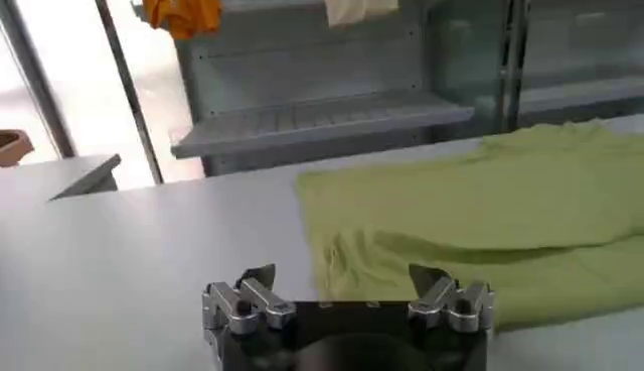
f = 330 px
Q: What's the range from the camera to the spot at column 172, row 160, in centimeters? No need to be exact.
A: Roughly 150 centimeters.
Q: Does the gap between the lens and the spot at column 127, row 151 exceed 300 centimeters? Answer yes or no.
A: no
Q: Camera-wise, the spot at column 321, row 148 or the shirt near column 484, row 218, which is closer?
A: I'd say the shirt near column 484, row 218.
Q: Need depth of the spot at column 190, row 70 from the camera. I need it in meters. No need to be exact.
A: Depth: 1.21 meters.
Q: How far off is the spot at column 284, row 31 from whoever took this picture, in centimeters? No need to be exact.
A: It's about 119 centimeters away.
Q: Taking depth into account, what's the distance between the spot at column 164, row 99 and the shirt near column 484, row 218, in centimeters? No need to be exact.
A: Estimated: 141 centimeters.
